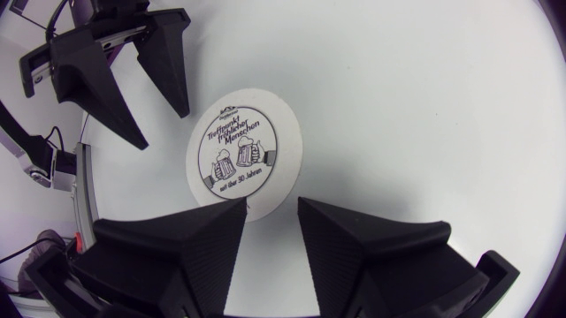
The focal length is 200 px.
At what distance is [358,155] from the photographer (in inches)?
4.31

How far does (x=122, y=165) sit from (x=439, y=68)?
35.4 centimetres

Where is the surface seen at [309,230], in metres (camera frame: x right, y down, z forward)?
(0.015, 0.036, 0.083)

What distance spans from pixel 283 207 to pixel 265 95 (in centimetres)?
7.9

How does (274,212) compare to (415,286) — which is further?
(274,212)

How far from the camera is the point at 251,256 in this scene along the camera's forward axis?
0.396 ft

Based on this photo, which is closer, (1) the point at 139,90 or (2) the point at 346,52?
(2) the point at 346,52

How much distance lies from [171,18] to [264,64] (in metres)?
0.098

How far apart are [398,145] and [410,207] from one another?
0.036 m

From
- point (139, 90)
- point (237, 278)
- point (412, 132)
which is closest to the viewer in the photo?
point (412, 132)

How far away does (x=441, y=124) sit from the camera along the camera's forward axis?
0.091 m

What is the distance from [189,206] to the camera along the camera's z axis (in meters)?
0.151

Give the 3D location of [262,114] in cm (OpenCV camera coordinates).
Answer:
(-0.9, -2.4, 14.1)

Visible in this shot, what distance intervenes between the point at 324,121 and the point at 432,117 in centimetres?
7.1

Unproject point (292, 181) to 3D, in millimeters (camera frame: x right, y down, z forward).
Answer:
(10, 20, 121)

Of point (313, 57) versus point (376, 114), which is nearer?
point (376, 114)

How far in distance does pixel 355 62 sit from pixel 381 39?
31 millimetres

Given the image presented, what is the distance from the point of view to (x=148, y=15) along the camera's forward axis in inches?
4.26

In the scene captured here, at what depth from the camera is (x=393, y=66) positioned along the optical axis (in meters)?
0.110

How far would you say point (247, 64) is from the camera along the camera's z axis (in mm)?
159

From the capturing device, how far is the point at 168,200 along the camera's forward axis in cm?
16.4

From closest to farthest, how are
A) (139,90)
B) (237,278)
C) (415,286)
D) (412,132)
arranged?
1. (415,286)
2. (412,132)
3. (237,278)
4. (139,90)

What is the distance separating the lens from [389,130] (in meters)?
0.105
